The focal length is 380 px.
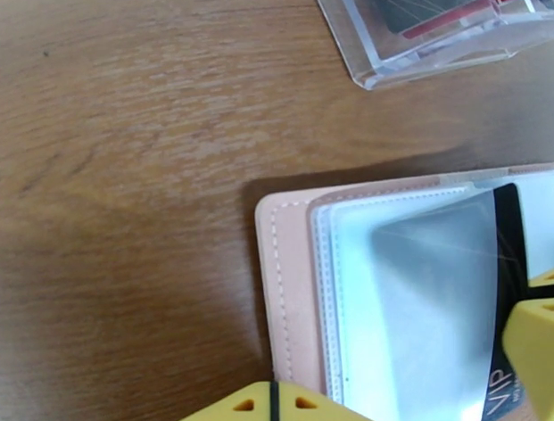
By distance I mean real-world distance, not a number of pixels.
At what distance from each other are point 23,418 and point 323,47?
0.132m

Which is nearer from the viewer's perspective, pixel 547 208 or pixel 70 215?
pixel 70 215

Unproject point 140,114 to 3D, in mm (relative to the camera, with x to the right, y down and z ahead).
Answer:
(-32, -22, 82)

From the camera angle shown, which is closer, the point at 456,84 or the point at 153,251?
the point at 153,251

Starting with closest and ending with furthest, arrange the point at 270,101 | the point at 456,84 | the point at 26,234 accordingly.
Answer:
the point at 26,234 < the point at 270,101 < the point at 456,84

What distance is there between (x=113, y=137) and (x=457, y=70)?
0.370ft

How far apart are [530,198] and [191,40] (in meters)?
0.129

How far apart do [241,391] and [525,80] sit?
166 mm

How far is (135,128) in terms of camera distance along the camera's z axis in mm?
81

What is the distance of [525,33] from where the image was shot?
85 mm

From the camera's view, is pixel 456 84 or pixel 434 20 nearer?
pixel 434 20

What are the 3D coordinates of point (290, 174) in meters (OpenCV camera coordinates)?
(0.003, -0.009, 0.094)

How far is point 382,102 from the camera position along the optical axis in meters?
0.104

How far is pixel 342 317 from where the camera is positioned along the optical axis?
0.297 ft

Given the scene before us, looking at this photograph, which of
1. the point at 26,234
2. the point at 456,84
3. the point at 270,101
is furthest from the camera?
the point at 456,84

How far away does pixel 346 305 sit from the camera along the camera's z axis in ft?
0.299

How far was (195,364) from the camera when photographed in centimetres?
8.5

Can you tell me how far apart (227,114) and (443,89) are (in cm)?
7.5

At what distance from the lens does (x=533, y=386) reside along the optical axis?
78 millimetres

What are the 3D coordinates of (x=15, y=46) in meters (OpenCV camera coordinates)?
(-0.067, -0.041, 0.070)

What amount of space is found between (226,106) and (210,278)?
41mm

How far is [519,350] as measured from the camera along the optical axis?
89mm

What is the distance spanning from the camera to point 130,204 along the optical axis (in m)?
0.081
